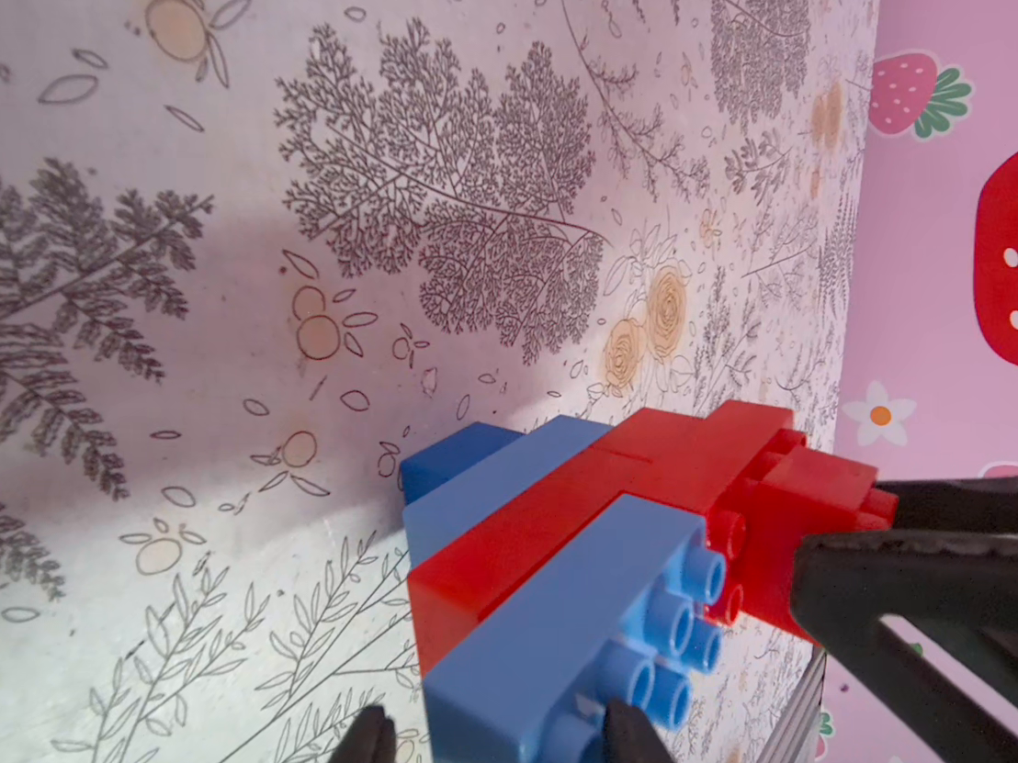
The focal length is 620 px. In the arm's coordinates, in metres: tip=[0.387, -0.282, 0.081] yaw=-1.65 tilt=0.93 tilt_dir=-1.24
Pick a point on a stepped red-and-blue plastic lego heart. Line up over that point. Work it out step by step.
Stepped red-and-blue plastic lego heart: at (526, 532)
Going straight down, the gripper lands at: (409, 670)
Offset right in the picture ~ 0.025 m
Offset up in the picture ~ 0.018 m
Picture right, in the arm's axes = (cos(yaw), sin(yaw)) = (cos(-1.65), sin(-1.65)) = (-0.079, -0.997)
Picture up, in the arm's axes = (-sin(yaw), cos(yaw)) = (0.997, -0.079)
Move = offset right * picture right + offset up * picture up = 0.025 * (-0.079, -0.997) + 0.018 * (0.997, -0.079) = (0.016, -0.026) m
New position = tip + move = (0.387, -0.282) + (0.016, -0.026) = (0.403, -0.308) m
Length of the move = sqrt(0.016**2 + (-0.026)**2) = 0.031 m
Already lined up (within 0.02 m)? 0.031 >= 0.02, so no
